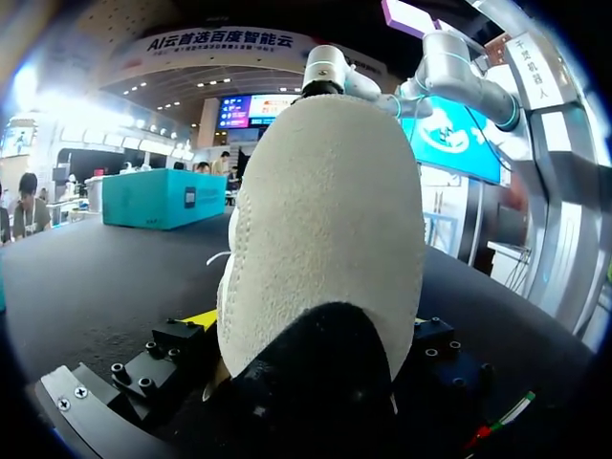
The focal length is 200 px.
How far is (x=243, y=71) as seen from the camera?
4.430 meters

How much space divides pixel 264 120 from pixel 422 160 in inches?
246.10

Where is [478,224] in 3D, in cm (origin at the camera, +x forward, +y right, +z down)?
(133.7, 159.1, -9.2)

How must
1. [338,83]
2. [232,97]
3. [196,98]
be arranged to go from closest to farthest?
[338,83], [196,98], [232,97]

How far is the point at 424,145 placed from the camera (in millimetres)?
1242

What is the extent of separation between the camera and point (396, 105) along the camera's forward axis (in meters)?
0.532

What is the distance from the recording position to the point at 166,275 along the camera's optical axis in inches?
7.49

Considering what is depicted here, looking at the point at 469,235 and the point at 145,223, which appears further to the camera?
the point at 469,235

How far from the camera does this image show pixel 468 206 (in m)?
1.451

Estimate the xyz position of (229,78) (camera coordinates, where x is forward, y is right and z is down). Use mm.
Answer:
(4674, -2344, -4906)

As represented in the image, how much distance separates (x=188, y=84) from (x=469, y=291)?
290.76 inches

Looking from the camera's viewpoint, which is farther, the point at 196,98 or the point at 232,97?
the point at 232,97

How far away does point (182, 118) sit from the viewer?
516.2 cm

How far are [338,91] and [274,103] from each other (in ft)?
23.030

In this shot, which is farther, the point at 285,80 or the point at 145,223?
the point at 285,80

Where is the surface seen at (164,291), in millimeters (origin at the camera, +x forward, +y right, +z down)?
(159, -137, 56)

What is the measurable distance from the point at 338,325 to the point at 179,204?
1.618 ft

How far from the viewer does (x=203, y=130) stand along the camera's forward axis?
553.8 centimetres

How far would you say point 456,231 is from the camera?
174.0 cm

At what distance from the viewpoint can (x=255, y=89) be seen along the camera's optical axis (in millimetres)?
5523

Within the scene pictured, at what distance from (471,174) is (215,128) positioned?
7.076 m

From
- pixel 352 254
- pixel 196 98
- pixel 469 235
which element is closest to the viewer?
pixel 352 254

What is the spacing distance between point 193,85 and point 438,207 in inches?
294.21
